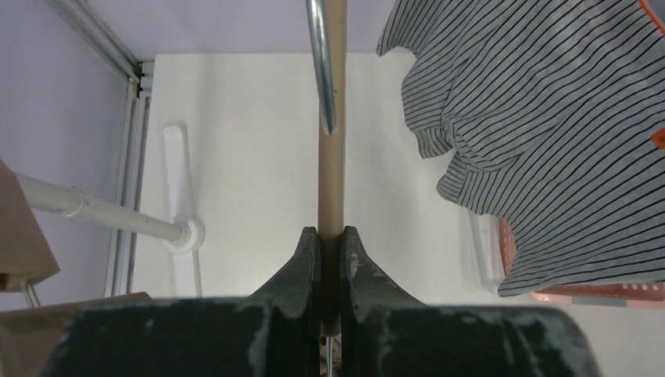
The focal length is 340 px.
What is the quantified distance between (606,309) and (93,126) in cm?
88.1

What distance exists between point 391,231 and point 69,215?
421 mm

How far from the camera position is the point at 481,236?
21.56 inches

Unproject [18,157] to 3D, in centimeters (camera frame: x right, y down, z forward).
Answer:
(-38.4, -3.8, 40.3)

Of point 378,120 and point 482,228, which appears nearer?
point 482,228

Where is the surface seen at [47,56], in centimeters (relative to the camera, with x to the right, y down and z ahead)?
(-38.9, -17.9, 45.0)

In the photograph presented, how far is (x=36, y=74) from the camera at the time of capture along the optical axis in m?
0.432

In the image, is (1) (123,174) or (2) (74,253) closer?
(2) (74,253)

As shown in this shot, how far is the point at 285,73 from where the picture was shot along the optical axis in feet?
2.023

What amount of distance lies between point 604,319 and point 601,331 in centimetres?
1.9

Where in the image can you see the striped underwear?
[549,118]

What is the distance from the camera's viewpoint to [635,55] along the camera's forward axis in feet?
0.606

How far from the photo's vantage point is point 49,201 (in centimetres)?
26.1

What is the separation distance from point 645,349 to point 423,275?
14.62 inches

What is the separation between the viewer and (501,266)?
1.758 feet

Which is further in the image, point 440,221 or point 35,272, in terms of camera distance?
point 440,221

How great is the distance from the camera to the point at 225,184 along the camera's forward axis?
562 millimetres

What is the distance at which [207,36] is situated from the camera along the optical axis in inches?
22.73
